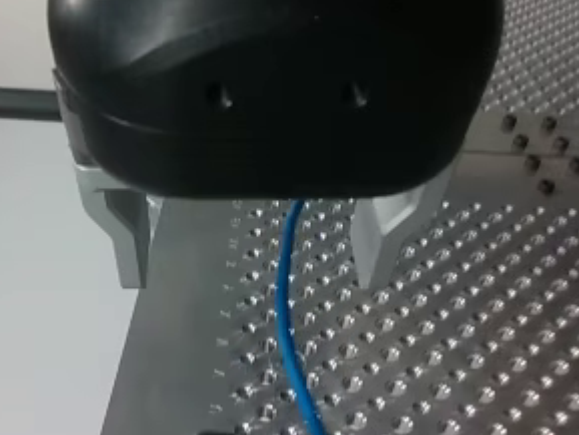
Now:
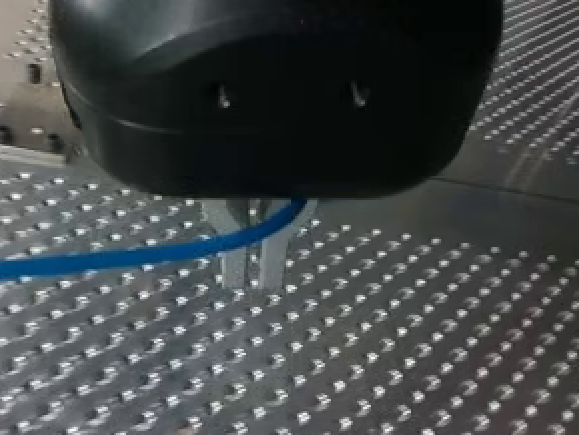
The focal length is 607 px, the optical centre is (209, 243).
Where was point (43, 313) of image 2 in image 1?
[391, 311]
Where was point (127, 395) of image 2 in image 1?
[499, 379]
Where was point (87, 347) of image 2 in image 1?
[443, 339]
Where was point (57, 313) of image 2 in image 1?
[402, 311]
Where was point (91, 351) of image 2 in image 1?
[447, 342]
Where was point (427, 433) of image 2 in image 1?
out of view
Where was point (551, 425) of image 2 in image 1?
out of view
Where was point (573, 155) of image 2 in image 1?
out of view
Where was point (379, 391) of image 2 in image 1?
out of view
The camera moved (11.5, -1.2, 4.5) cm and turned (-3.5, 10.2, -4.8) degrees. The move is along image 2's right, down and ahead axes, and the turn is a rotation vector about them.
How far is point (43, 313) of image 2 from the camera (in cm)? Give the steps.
Match in image 1: (391, 311)
Lens distortion: small
Without the rotation = (391, 311) rotated by (3.5, -10.2, 4.8) degrees = (273, 282)
Shift in x = 273 - 43 = 230 px
Pixels from centre = 273 - 209 = 64 px
Depth = (focal length * move right - pixels from centre * move ahead) / shift = (607 * 11.5 - 64 * 4.5) / 230 = (6980.5 - 288) / 230 = 6692.5 / 230 = 29.1 cm
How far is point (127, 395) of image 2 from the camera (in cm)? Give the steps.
Match in image 1: (499, 379)
Lens distortion: small
Without the rotation = (499, 379) rotated by (3.5, -10.2, 4.8) degrees = (363, 351)
Shift in x = 363 - 127 = 236 px
Pixels from centre = 363 - 209 = 154 px
Depth = (focal length * move right - pixels from centre * move ahead) / shift = (607 * 11.5 - 154 * 4.5) / 236 = (6980.5 - 693) / 236 = 6287.5 / 236 = 26.6 cm
